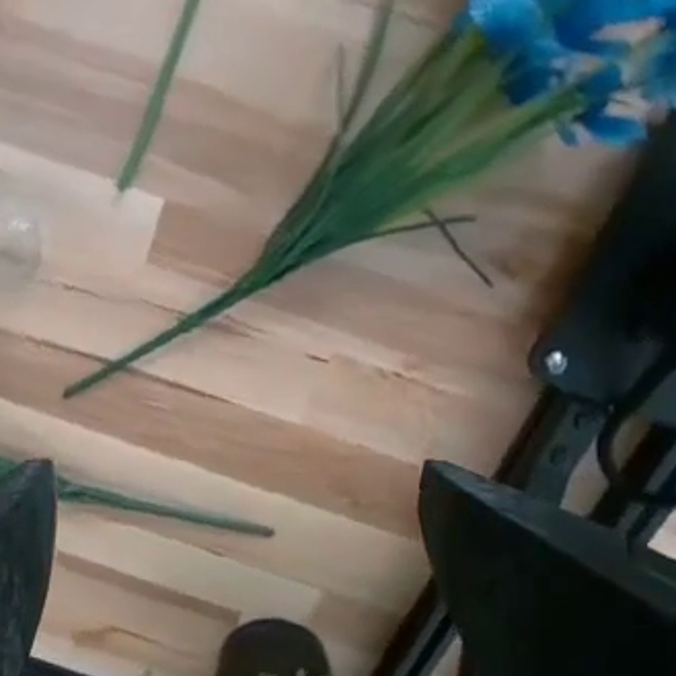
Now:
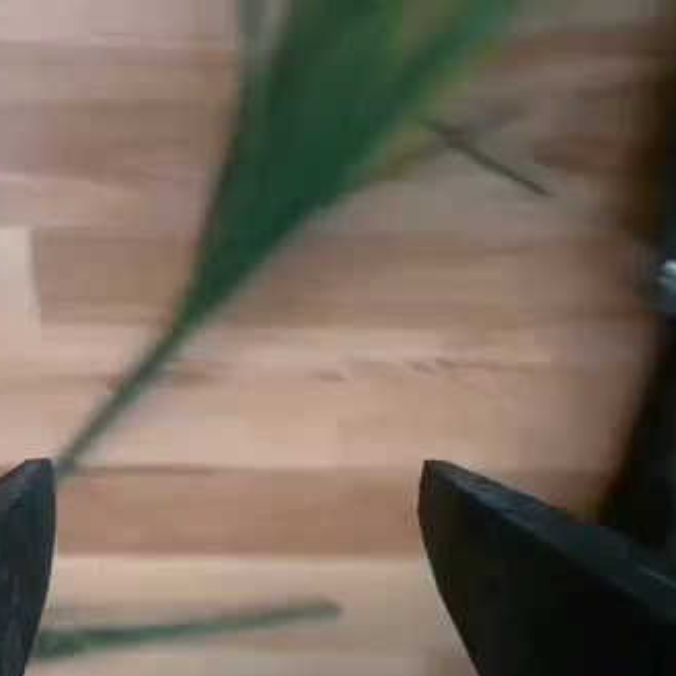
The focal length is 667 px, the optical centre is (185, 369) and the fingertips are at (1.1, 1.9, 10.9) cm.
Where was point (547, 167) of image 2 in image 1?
[495, 268]
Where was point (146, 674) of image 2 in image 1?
[114, 544]
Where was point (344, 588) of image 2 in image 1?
[279, 518]
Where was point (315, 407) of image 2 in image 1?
[301, 377]
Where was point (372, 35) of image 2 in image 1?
[410, 149]
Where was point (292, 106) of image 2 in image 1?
[352, 177]
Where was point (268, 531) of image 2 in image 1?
[239, 456]
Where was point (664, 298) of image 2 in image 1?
[546, 375]
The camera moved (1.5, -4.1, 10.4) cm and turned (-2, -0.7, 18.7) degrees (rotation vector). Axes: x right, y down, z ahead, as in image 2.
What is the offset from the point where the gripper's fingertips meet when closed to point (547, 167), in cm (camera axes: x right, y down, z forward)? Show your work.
Same point in image 1: (495, 268)
Lens distortion: small
Without the rotation = (495, 268) rotated by (2, 0.7, -18.7) degrees = (454, 147)
Parallax in x = 454 − 547 = -93 px
Pixels from centre = 454 − 185 = 269 px
Depth = (focal length × move right − pixels from centre × move ahead) ÷ parallax = (667 × 1.5 − 269 × 10.4) ÷ (-93) = (1000.5 − 2797.6) ÷ (-93) = -1797.1 ÷ (-93) = 19.3 cm
Right of the camera = (x − centre x) × depth ÷ focal length = (547 − 185) × 19.3 ÷ 667 = 10.5 cm
Down from the camera = (y − centre y) × depth ÷ focal length = (167 − 369) × 19.3 ÷ 667 = -5.8 cm
From the fingertips = (right, down, depth) − fingertips = (10.5, -5.8, 19.3) − (1.1, 1.9, 10.9) = (9.4, -7.7, 8.4) cm
Between the fingers? no
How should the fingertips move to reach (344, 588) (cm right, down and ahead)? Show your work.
Same point in image 1: (279, 518)
Lens distortion: small
Without the rotation = (279, 518) rotated by (2, 0.7, -18.7) degrees = (325, 455)
Parallax in y = 455 − 588 = -133 px
Pixels from centre = 455 − 369 = 86 px
Depth = (focal length × move down − pixels from centre × move ahead) ÷ parallax = (667 × (-4.1) − 86 × 10.4) ÷ (-133) = (-2734.7 − 894.4) ÷ (-133) = -3629.1 ÷ (-133) = 27.3 cm
Right of the camera = (x − centre x) × depth ÷ focal length = (344 − 185) × 27.3 ÷ 667 = 6.5 cm
Down from the camera = (y − centre y) × depth ÷ focal length = (588 − 369) × 27.3 ÷ 667 = 9.0 cm
From the fingertips = (right, down, depth) − fingertips = (6.5, 9.0, 27.3) − (1.1, 1.9, 10.9) = (5.4, 7.1, 16.4) cm
Between the fingers? no
